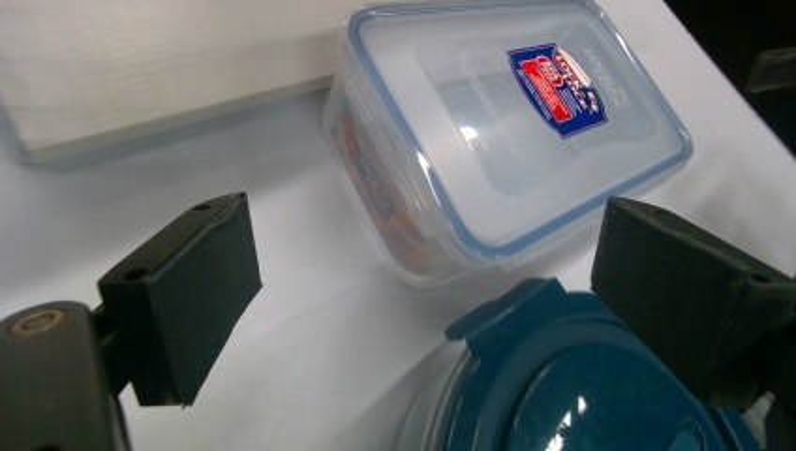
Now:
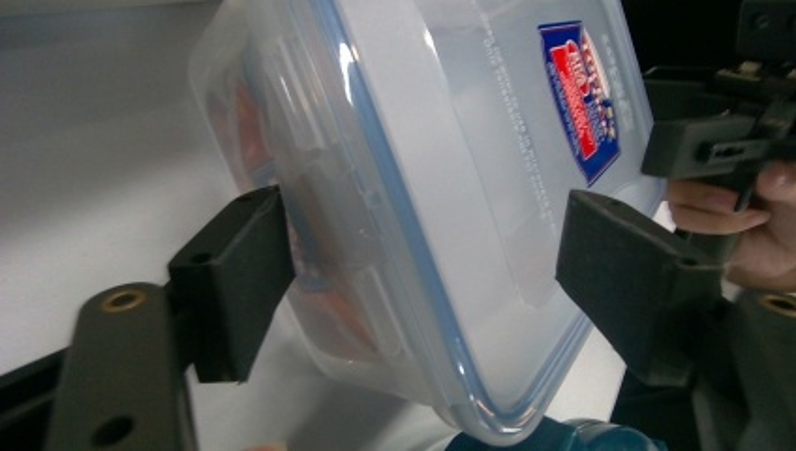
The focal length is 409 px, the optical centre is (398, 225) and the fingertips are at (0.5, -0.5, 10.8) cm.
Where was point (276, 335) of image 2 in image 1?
[374, 257]
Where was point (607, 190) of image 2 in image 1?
[590, 143]
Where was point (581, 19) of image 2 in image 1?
[554, 42]
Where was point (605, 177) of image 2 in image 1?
[585, 135]
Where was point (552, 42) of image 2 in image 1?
[522, 59]
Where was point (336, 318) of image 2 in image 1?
[401, 228]
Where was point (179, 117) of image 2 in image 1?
[317, 144]
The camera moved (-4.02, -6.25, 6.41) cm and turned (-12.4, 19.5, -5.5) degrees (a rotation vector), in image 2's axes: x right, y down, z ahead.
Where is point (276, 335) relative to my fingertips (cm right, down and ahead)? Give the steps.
Same point in image 1: (374, 257)
Lens distortion: small
With the camera's turn undone = (374, 257) rotated by (12.4, -19.5, 5.5) degrees = (226, 156)
Parallax in y = 156 - 335 = -179 px
Pixels from centre = 156 - 225 = -69 px
Depth = (focal length * move down - pixels from centre * move ahead) / parallax = (409 * (-6.25) - (-69) * 6.41) / (-179) = (-2556.25 - (-442.29)) / (-179) = -2113.96 / (-179) = 11.8 cm
Right of the camera = (x - centre x) * depth / focal length = (276 - 398) * 11.8 / 409 = -3.5 cm
Down from the camera = (y - centre y) * depth / focal length = (335 - 225) * 11.8 / 409 = 3.2 cm
From the fingertips = (right, down, depth) - fingertips = (-3.5, 3.2, 11.8) - (0.5, -0.5, 10.8) = (-4.0, 3.7, 1.0) cm
Would closing now pinch that exact spot? no
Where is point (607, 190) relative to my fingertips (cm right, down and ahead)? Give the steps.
Same point in image 1: (590, 143)
Lens distortion: small
With the camera's turn undone = (590, 143) rotated by (12.4, -19.5, 5.5) degrees = (455, 70)
Parallax in x = 455 - 607 = -152 px
Pixels from centre = 455 - 398 = 57 px
Depth = (focal length * move right - pixels from centre * move ahead) / parallax = (409 * (-4.02) - 57 * 6.41) / (-152) = (-1644.18 - 365.37) / (-152) = -2009.55 / (-152) = 13.2 cm
Right of the camera = (x - centre x) * depth / focal length = (607 - 398) * 13.2 / 409 = 6.7 cm
Down from the camera = (y - centre y) * depth / focal length = (190 - 225) * 13.2 / 409 = -1.1 cm
From the fingertips = (right, down, depth) - fingertips = (6.7, -1.1, 13.2) - (0.5, -0.5, 10.8) = (6.2, -0.6, 2.4) cm
Would closing now pinch that exact spot? no
